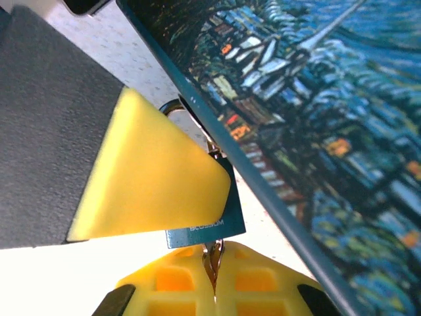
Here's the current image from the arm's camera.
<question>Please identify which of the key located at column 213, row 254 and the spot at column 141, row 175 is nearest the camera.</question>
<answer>That would be the spot at column 141, row 175.</answer>
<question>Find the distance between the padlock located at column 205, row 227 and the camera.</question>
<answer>It's 7.6 centimeters away.</answer>
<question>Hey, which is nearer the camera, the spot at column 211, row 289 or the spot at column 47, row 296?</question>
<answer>The spot at column 211, row 289 is nearer the lens.</answer>
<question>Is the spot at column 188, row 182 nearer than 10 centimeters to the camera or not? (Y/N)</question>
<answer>Y</answer>
